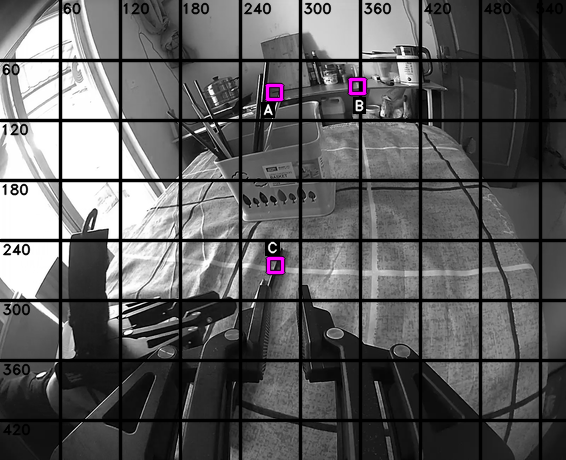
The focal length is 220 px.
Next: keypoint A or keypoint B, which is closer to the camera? keypoint B
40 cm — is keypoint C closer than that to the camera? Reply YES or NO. YES
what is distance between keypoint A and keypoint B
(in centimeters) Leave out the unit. 63.1
